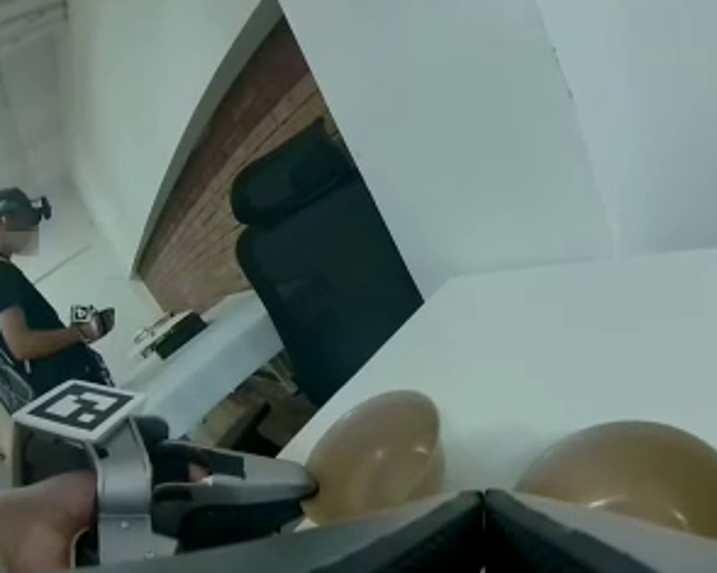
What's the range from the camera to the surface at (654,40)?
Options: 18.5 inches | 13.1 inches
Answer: 13.1 inches
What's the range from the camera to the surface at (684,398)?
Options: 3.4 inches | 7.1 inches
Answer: 7.1 inches
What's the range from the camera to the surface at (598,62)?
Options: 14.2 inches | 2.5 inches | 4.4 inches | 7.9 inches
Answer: 14.2 inches
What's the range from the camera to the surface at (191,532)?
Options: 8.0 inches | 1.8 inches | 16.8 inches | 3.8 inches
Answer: 8.0 inches
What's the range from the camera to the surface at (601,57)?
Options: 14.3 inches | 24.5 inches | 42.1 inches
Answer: 14.3 inches
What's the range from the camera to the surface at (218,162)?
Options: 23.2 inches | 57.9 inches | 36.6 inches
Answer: 57.9 inches
